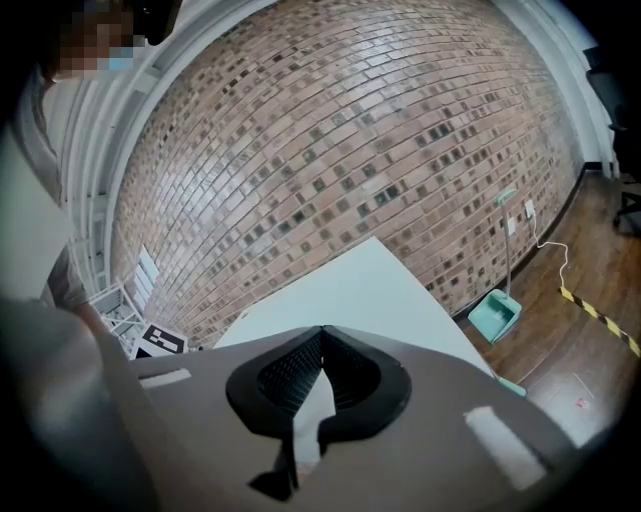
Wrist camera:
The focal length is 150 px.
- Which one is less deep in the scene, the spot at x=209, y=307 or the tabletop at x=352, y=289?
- the tabletop at x=352, y=289
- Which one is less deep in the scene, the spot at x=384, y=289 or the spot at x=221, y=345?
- the spot at x=384, y=289
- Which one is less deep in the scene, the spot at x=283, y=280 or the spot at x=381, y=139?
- the spot at x=381, y=139
